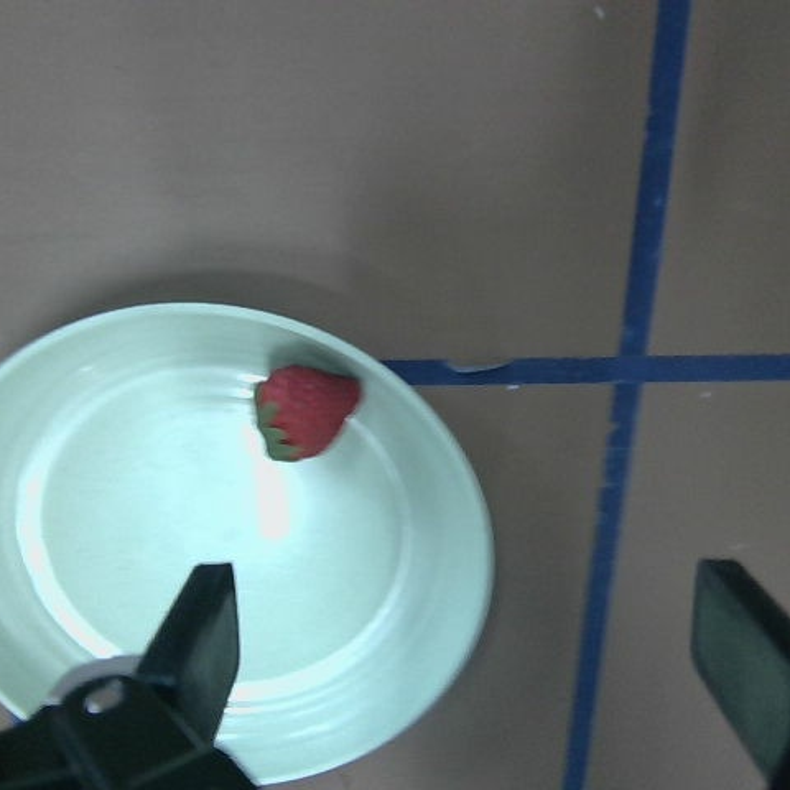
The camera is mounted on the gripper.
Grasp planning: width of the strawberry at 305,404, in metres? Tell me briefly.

Edge to edge, the strawberry at 305,404 spans 0.030 metres.

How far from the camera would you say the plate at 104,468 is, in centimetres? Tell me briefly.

In this image, the depth of the plate at 104,468 is roughly 27.5 centimetres.

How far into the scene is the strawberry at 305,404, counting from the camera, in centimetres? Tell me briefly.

The strawberry at 305,404 lies at roughly 23.9 centimetres from the camera.

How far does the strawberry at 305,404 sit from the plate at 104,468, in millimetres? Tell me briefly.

Measured in 3D, the distance from the plate at 104,468 to the strawberry at 305,404 is 88 millimetres.

